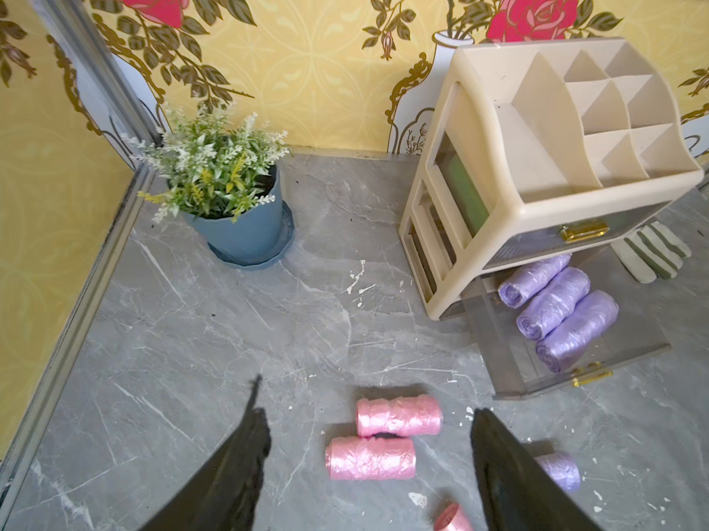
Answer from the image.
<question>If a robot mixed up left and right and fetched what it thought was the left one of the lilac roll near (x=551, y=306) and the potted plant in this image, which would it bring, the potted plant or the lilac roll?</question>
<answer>the lilac roll</answer>
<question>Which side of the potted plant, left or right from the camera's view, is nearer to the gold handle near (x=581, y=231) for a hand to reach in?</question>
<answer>right</answer>
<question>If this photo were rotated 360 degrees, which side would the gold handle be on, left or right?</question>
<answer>right</answer>
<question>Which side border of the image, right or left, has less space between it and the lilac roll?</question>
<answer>right</answer>
